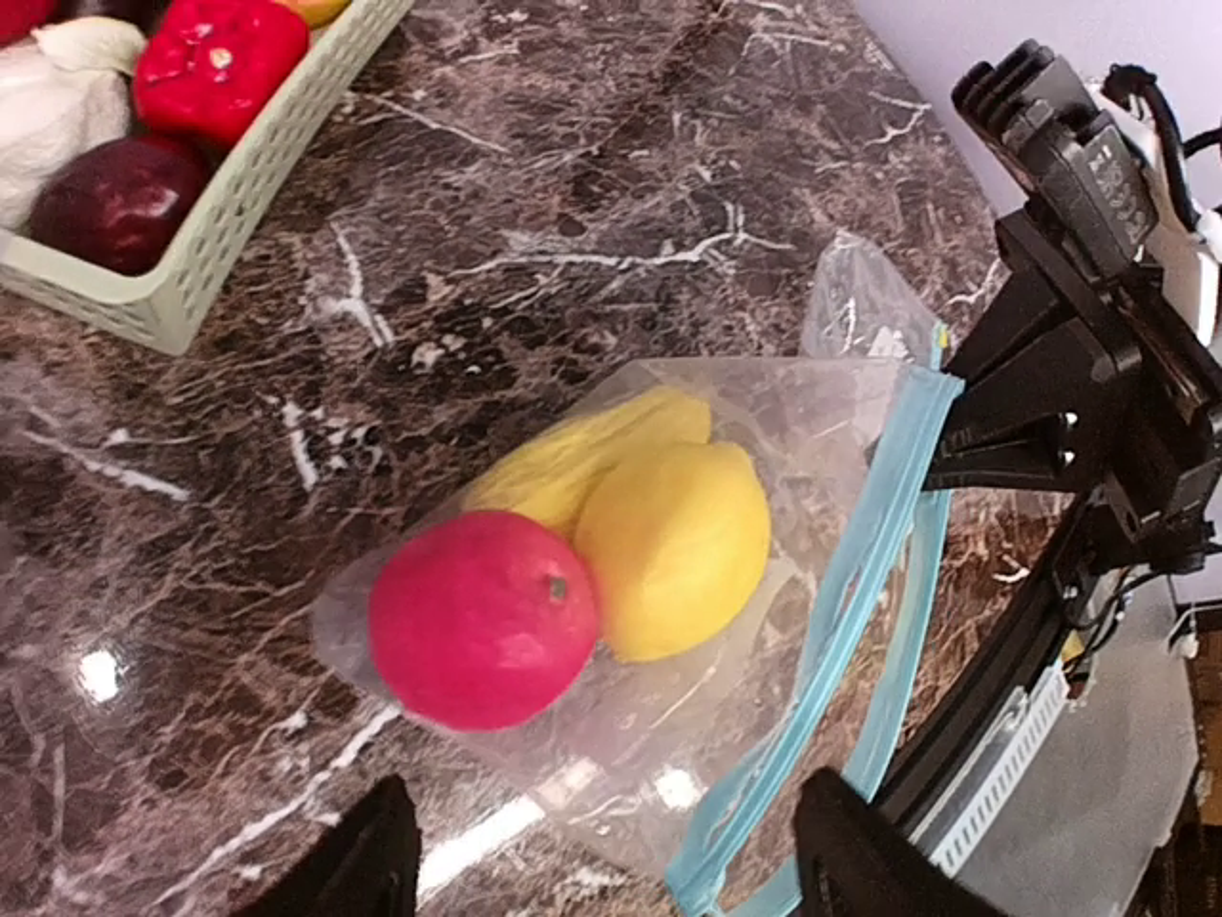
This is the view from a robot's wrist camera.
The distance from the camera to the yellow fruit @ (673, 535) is 22.1cm.
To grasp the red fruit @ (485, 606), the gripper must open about 7.7cm.
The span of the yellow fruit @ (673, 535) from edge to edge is 6.9cm.
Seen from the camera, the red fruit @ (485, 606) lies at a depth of 19.5cm.
